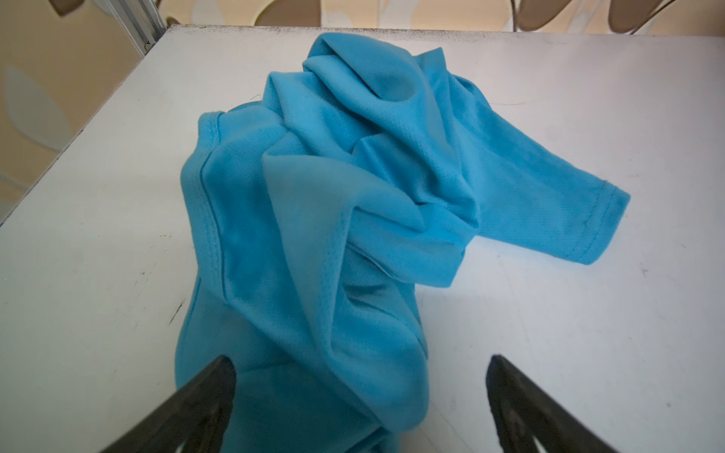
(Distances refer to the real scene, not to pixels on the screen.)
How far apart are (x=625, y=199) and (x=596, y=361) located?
9.5cm

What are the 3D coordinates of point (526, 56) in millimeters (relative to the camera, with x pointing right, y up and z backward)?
(191, 183, -293)

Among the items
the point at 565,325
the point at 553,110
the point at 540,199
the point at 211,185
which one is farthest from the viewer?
the point at 553,110

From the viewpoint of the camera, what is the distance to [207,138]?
0.454 ft

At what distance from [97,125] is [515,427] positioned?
0.349 m

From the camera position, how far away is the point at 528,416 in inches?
2.81

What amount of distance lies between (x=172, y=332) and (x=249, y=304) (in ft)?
0.216

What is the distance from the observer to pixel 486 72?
275mm

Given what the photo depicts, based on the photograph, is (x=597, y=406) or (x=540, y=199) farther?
(x=540, y=199)

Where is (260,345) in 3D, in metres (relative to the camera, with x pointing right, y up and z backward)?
(-0.043, -0.048, -0.108)

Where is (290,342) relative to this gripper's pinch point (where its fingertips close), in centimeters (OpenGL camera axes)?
(-2.8, 0.6, -0.8)

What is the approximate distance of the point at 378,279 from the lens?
109 mm

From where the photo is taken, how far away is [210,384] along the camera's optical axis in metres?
0.080

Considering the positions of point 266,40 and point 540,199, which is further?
point 266,40

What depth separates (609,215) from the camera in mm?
157

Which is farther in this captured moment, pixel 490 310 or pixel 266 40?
pixel 266 40

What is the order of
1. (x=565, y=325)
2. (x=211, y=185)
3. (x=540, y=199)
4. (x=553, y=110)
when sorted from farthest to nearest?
(x=553, y=110) → (x=540, y=199) → (x=565, y=325) → (x=211, y=185)

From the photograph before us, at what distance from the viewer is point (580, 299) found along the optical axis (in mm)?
152

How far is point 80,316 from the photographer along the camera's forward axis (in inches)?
5.63

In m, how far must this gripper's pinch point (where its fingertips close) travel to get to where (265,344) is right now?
0.043

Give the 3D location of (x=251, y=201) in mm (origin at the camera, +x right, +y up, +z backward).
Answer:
(-55, 11, -127)

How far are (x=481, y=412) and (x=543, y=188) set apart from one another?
134 millimetres

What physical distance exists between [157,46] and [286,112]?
0.299 m

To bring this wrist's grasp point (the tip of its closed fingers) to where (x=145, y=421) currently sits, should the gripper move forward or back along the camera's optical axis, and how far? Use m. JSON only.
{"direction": "back", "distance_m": 0.031}

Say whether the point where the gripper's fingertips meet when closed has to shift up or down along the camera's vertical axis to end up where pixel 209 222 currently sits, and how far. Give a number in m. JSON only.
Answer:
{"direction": "up", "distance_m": 0.052}

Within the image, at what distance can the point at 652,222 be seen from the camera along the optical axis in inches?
7.10

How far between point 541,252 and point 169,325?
229 millimetres
